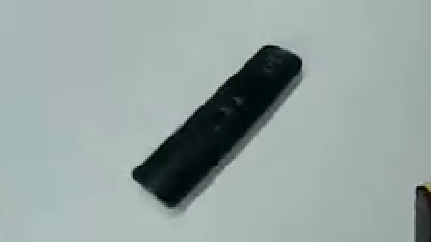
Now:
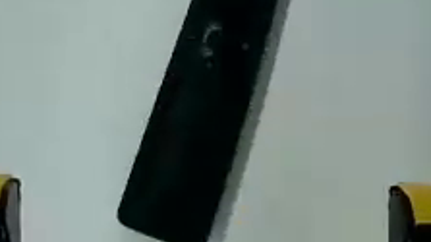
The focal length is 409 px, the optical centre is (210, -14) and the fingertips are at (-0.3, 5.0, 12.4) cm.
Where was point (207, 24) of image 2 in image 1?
[232, 96]
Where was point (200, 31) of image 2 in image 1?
[226, 97]
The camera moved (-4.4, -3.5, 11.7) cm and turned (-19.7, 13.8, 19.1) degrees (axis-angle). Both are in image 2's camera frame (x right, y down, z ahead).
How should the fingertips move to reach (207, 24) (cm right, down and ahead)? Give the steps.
In image 1: (232, 96)
Lens distortion: small
Corrected for the turn = (232, 96) rotated by (19.7, -13.8, -19.1) degrees = (145, -42)
Parallax in y = -42 - 24 = -66 px
Pixels from centre = -42 - (-14) = -28 px
Depth = (focal length * move down - pixels from centre * move ahead) / parallax = (409 * (-3.5) - (-28) * 11.7) / (-66) = (-1431.5 - (-327.6)) / (-66) = -1103.9 / (-66) = 16.7 cm
Right of the camera = (x - centre x) * depth / focal length = (207 - 210) * 16.7 / 409 = -0.1 cm
Down from the camera = (y - centre y) * depth / focal length = (24 - (-14)) * 16.7 / 409 = 1.6 cm
From the fingertips = (right, down, depth) - fingertips = (-0.1, 1.6, 16.7) - (-0.3, 5.0, 12.4) = (0.2, -3.4, 4.3) cm
Between the fingers? no
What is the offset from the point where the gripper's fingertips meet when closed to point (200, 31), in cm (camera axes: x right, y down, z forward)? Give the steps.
In image 1: (226, 97)
Lens distortion: small
Corrected for the turn = (226, 97) rotated by (19.7, -13.8, -19.1) degrees = (140, -39)
Parallax in y = -39 - 31 = -70 px
Pixels from centre = -39 - (-14) = -25 px
Depth = (focal length * move down - pixels from centre * move ahead) / parallax = (409 * (-3.5) - (-25) * 11.7) / (-70) = (-1431.5 - (-292.5)) / (-70) = -1139 / (-70) = 16.3 cm
Right of the camera = (x - centre x) * depth / focal length = (200 - 210) * 16.3 / 409 = -0.4 cm
Down from the camera = (y - centre y) * depth / focal length = (31 - (-14)) * 16.3 / 409 = 1.8 cm
From the fingertips = (right, down, depth) - fingertips = (-0.4, 1.8, 16.3) - (-0.3, 5.0, 12.4) = (-0.1, -3.2, 3.9) cm
Between the fingers? no
